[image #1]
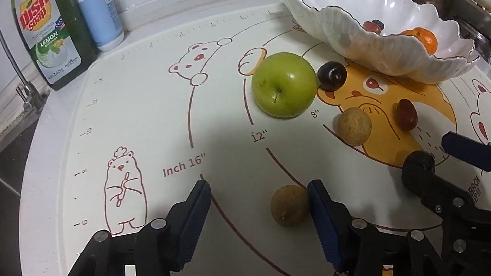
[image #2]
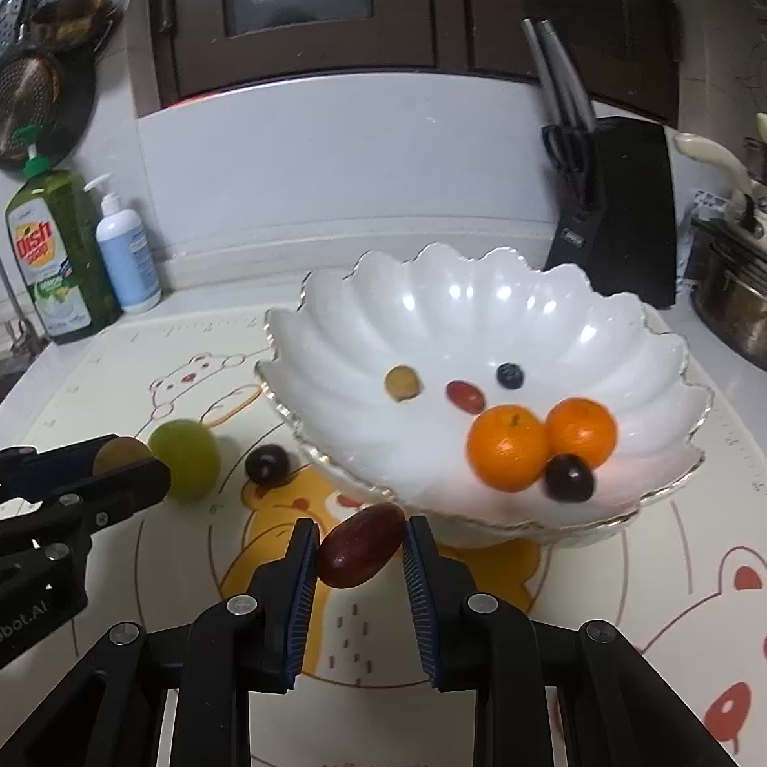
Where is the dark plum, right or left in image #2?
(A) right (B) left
(B) left
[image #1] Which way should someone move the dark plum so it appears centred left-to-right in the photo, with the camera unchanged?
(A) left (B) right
(A) left
